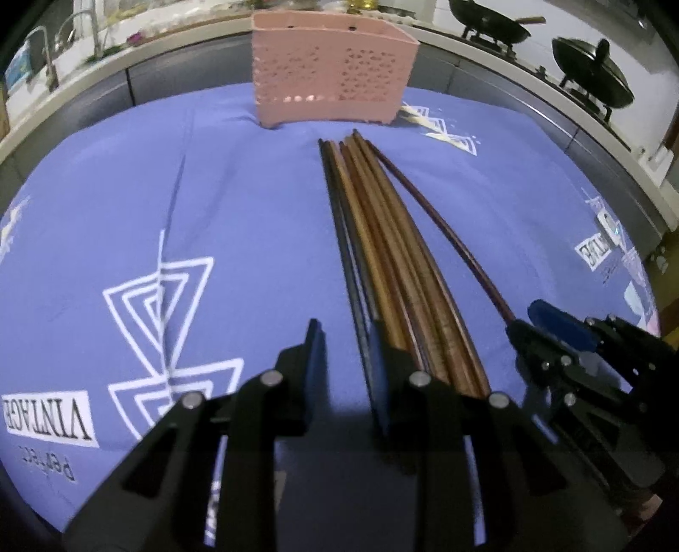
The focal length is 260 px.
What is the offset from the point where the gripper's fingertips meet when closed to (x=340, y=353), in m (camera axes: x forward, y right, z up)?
(-0.002, -0.001, -0.008)

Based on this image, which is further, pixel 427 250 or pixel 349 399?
pixel 427 250

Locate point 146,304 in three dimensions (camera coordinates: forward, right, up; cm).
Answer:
(12.1, -11.6, -2.0)

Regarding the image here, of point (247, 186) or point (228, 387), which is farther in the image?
point (247, 186)

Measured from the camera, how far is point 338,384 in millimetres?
121

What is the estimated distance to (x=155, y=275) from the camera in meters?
0.13

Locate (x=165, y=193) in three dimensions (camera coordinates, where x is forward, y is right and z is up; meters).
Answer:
(0.164, -0.140, 0.059)

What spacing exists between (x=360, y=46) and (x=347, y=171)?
13.0cm

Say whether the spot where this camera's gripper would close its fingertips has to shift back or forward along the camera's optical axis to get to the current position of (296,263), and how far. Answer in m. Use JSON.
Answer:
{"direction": "forward", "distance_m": 0.021}

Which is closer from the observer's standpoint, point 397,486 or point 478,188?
point 397,486

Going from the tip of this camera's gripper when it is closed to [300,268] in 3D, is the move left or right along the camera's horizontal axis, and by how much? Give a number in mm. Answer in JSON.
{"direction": "left", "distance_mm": 25}

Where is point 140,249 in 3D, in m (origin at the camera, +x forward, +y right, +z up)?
(0.138, -0.137, 0.014)

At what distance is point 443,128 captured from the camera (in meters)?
0.29

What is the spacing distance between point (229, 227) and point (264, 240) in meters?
0.03

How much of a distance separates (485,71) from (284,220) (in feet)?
2.33

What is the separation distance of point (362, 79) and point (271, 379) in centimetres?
26.3

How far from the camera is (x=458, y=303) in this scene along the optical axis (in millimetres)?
153

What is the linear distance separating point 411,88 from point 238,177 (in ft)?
1.27

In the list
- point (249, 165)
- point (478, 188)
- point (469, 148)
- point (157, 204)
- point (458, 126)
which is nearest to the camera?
point (157, 204)

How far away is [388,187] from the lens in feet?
0.62

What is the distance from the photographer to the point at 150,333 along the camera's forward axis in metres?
0.11

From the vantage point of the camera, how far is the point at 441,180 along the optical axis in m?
0.22

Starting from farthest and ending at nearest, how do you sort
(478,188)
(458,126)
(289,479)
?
1. (458,126)
2. (478,188)
3. (289,479)

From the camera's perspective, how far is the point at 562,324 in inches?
4.88

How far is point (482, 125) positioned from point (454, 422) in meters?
0.44

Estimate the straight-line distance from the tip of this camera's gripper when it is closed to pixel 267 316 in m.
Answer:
0.04

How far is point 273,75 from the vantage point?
18.3 centimetres
